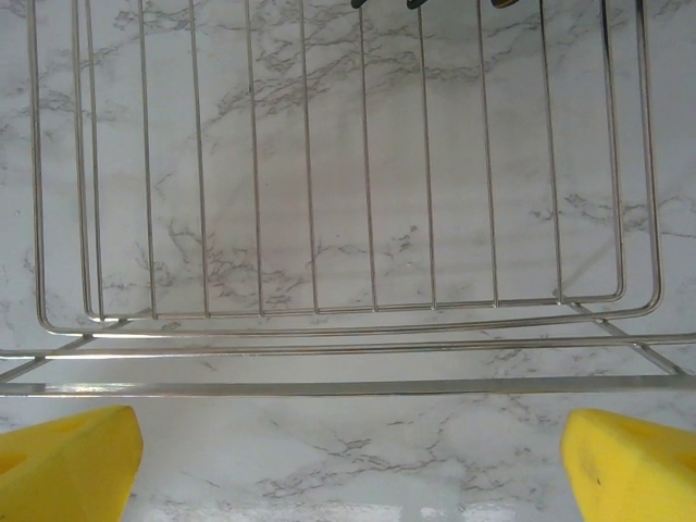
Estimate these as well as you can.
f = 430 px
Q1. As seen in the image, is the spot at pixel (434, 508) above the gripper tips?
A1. No.

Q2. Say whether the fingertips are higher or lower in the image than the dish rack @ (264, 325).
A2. The fingertips are lower in the image.

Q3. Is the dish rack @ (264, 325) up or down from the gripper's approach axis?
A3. For pointing at the dish rack @ (264, 325), the required vertical shift in the tool frame is down.

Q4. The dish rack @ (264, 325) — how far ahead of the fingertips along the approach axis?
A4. In the pointing direction, the distance still to close between the jaws and the dish rack is 143 millimetres.

